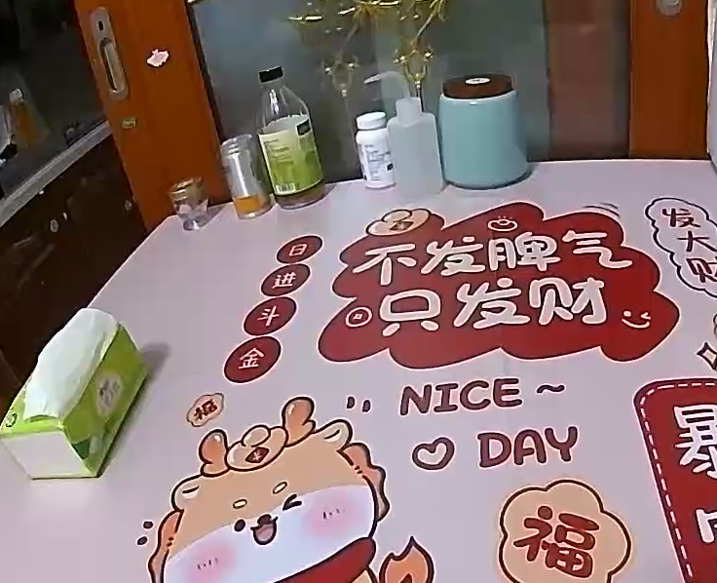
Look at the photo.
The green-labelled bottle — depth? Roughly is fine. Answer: ~78 cm
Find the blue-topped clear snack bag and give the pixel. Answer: The camera can't see the blue-topped clear snack bag from here.
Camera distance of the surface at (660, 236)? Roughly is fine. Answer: ~59 cm
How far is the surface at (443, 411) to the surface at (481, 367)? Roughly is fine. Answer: ~6 cm
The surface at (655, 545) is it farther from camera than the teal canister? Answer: no
